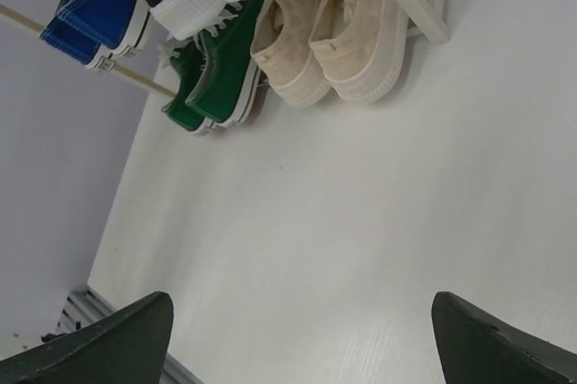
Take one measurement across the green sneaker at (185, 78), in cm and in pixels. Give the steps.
True span: about 11.8 cm
Edge pixels: (183, 47), (189, 131)
Span in the image = sqrt((189 - 183)^2 + (131 - 47)^2) = 84 px
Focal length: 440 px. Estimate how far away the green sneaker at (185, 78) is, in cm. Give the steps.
Distance = focal length * true span / span in the image = 440 * 11.8 / 84 = 61.8 cm
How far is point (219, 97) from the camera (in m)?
0.585
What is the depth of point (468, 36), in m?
0.445
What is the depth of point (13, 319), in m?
0.865
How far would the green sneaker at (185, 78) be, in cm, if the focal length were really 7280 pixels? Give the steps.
Distance = focal length * true span / span in the image = 7280 * 11.8 / 84 = 1022.7 cm
